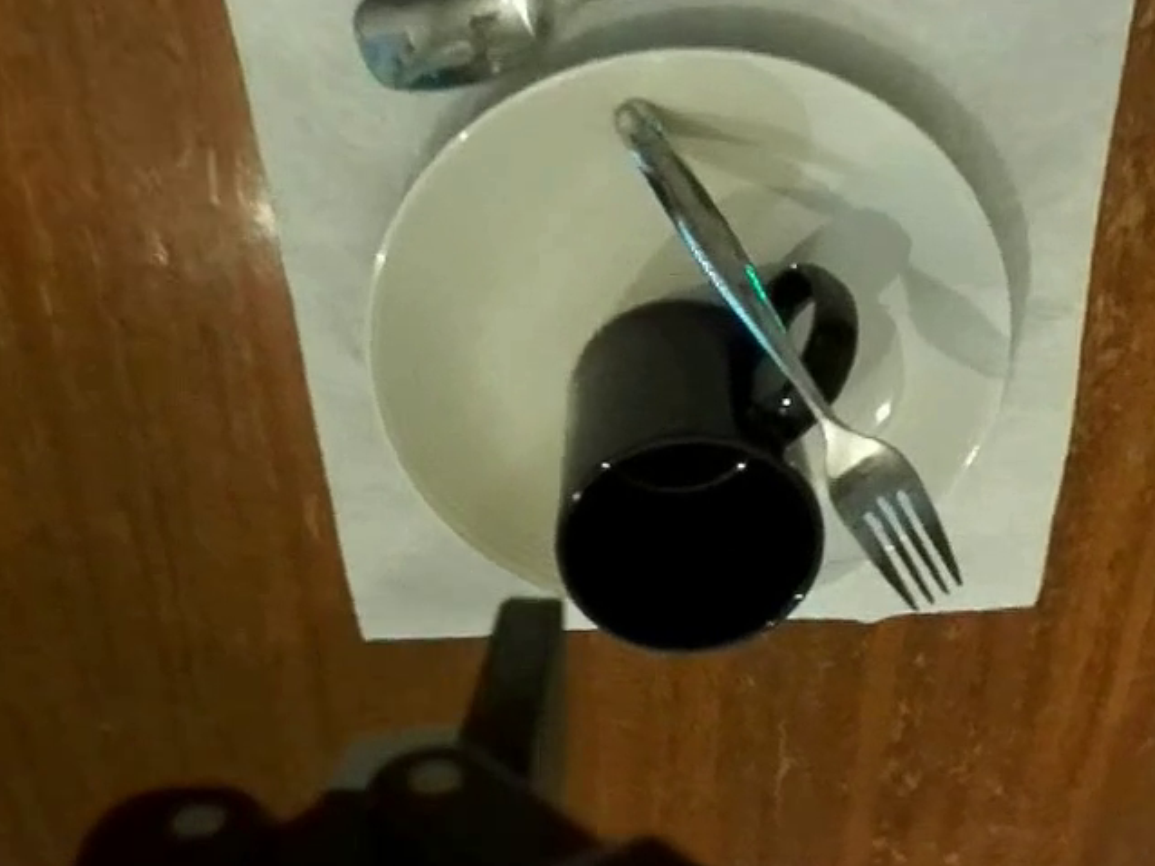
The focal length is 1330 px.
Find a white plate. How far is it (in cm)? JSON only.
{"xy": [531, 243], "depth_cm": 44.5}
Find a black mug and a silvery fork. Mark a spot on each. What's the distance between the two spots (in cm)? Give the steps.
Black mug: pixel (692, 515), depth ~ 44.9 cm
Silvery fork: pixel (877, 488), depth ~ 38.0 cm
Difference in the image plane ~ 5.2 cm
Depth difference = 44.9 - 38.0 = 6.9 cm
Straight-line distance = sqrt(difference in the image plane**2 + depth difference**2) = sqrt(5.2**2 + 6.9**2) = 8.6 cm
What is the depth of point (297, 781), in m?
0.60
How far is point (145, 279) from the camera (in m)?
0.46
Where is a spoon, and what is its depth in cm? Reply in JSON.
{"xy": [458, 22], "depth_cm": 39.1}
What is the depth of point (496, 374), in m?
0.47
